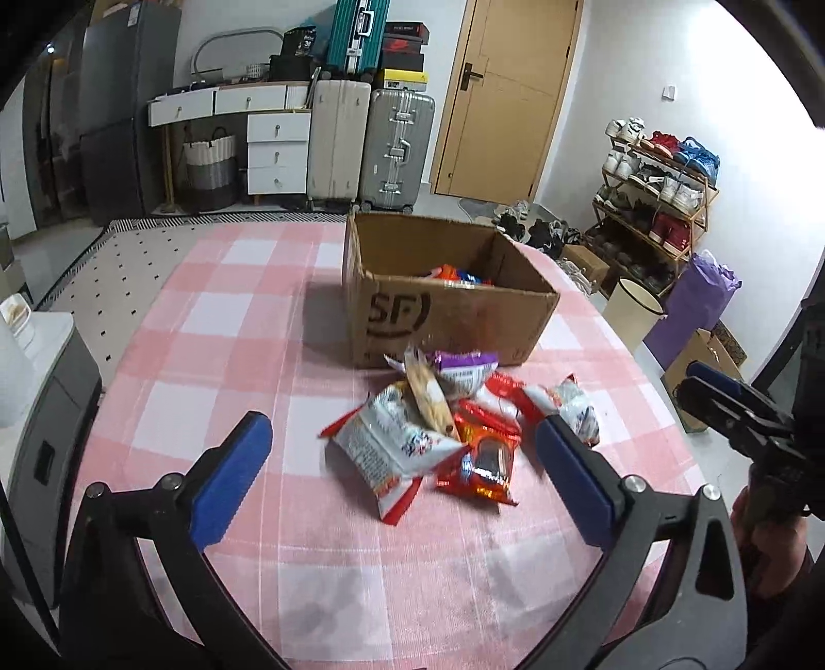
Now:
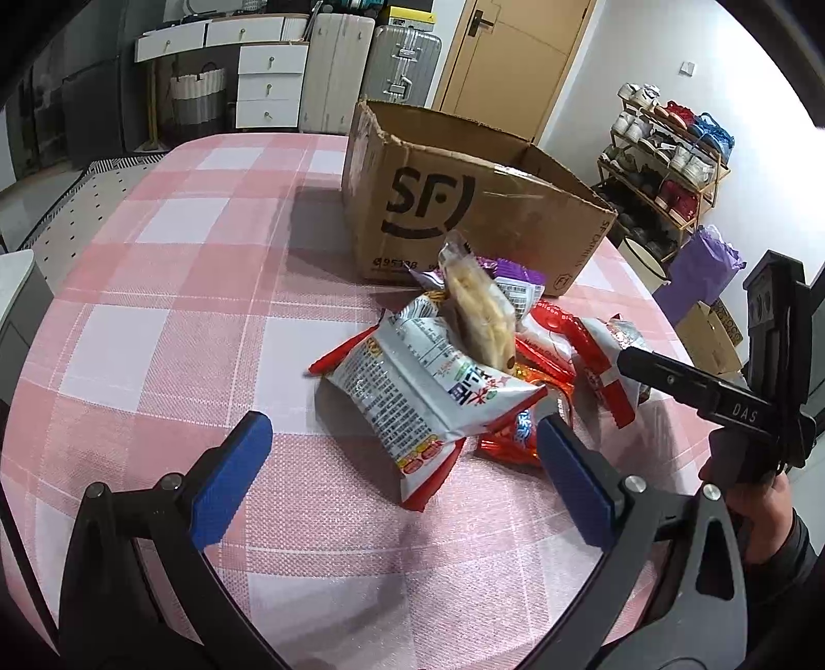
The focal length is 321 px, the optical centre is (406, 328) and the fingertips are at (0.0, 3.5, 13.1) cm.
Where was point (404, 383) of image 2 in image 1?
[376, 443]
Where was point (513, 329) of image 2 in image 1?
[459, 402]
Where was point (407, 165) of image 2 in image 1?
[379, 292]
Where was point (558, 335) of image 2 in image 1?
[506, 400]
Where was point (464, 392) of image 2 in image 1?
[411, 449]
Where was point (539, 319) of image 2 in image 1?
[492, 388]
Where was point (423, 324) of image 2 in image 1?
[387, 407]
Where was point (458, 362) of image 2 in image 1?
[407, 430]
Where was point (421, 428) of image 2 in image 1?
[386, 470]
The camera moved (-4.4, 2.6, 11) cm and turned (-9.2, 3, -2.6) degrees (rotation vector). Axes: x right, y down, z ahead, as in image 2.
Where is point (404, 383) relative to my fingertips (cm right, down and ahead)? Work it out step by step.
Match in image 1: (376, 443)
Lens distortion: too large to triangulate
Depth by eye: about 17.8 cm
Right of the camera = (x - centre x) * depth / focal length = (404 - 406) * 17.8 / 321 = -0.1 cm
Down from the camera = (y - centre y) * depth / focal length = (383 - 328) * 17.8 / 321 = 3.0 cm
From the fingertips = (right, down, depth) - fingertips = (-0.1, 3.0, 17.8) - (0.0, 3.5, 13.1) = (-0.1, -0.5, 4.7) cm
Between the fingers? no
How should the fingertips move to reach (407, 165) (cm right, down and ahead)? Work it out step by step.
Match in image 1: (379, 292)
Lens distortion: too large to triangulate
Depth by eye: about 21.5 cm
Right of the camera: about 0.1 cm
Down from the camera: about -12.0 cm
From the fingertips = (right, down, depth) - fingertips = (0.1, -12.0, 21.5) - (0.0, 3.5, 13.1) = (0.1, -15.5, 8.4) cm
Between the fingers? no
